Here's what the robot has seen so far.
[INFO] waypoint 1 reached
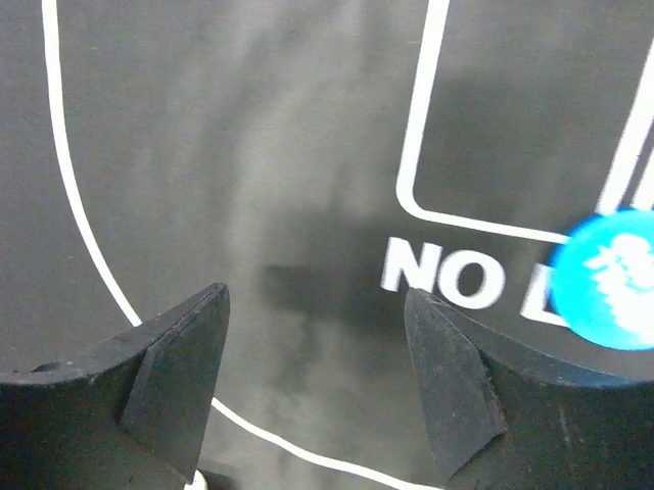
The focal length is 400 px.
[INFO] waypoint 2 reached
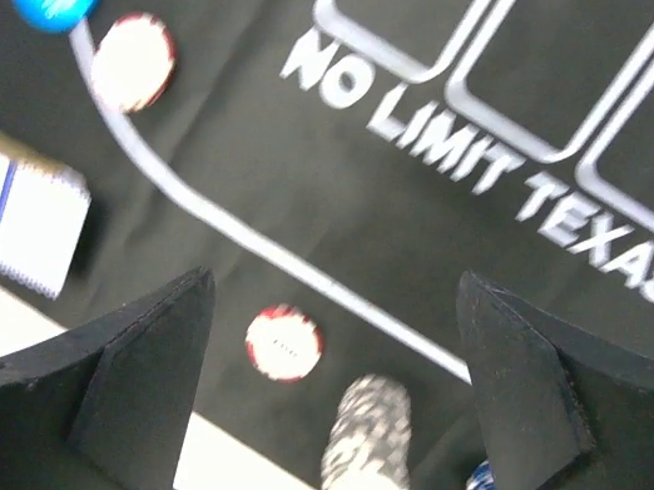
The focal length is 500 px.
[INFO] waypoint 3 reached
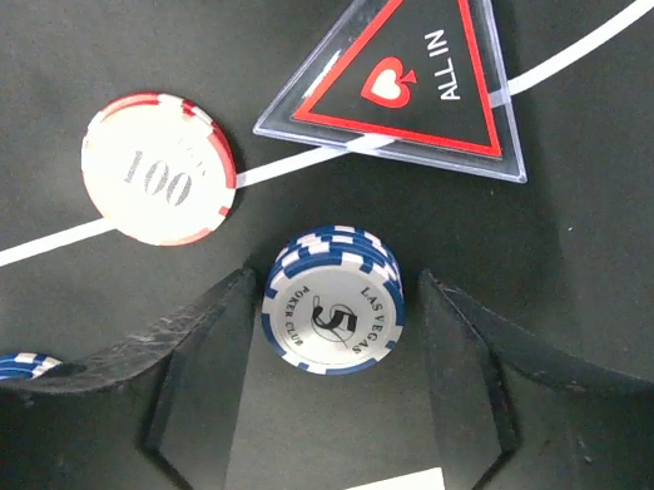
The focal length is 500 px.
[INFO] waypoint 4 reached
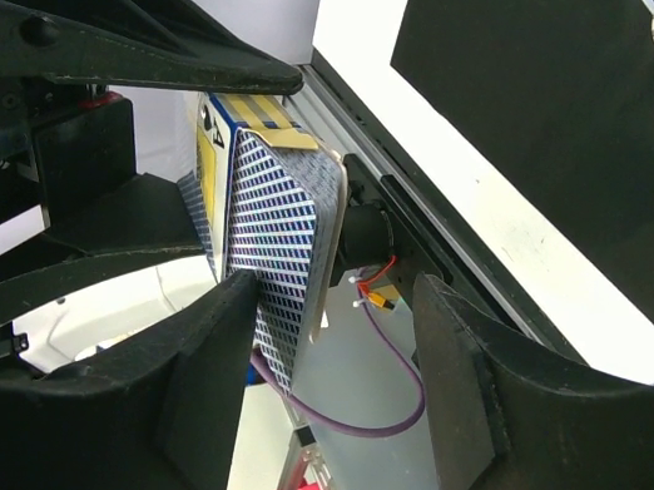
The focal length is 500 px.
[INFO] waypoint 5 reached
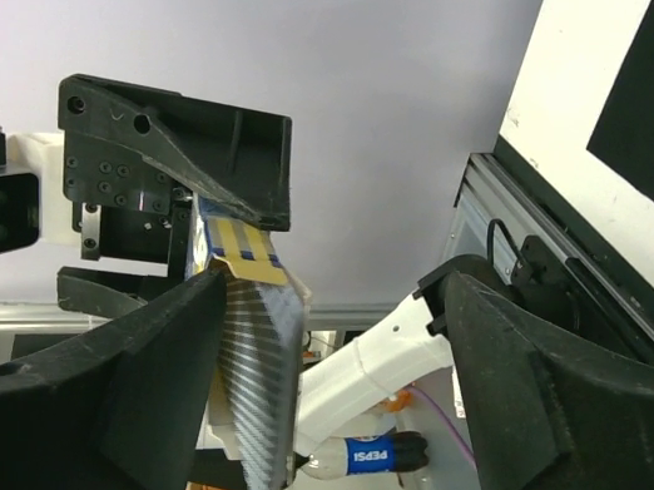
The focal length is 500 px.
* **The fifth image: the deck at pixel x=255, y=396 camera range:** 13.4 cm
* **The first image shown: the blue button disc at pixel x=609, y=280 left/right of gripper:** Right
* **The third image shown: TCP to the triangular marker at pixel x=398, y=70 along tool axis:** 2.0 cm
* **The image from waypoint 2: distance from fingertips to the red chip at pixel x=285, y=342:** 16.0 cm
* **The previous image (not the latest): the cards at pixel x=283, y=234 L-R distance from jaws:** Left: 1.3 cm
